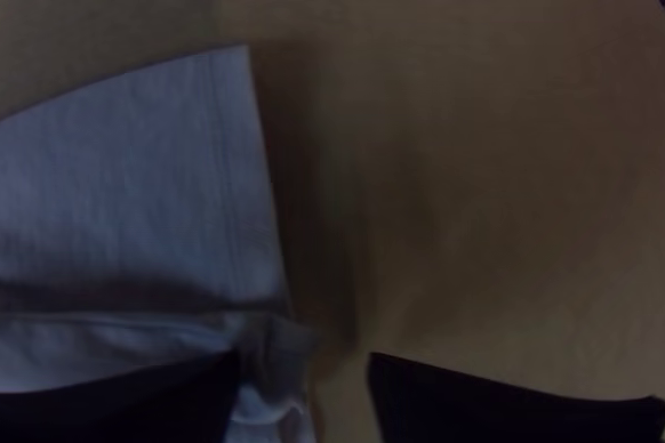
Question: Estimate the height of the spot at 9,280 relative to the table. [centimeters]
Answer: Around 0.0 cm.

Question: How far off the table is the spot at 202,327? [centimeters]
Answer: Around 2.0 cm.

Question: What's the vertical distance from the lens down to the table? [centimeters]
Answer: Around 12.4 cm.

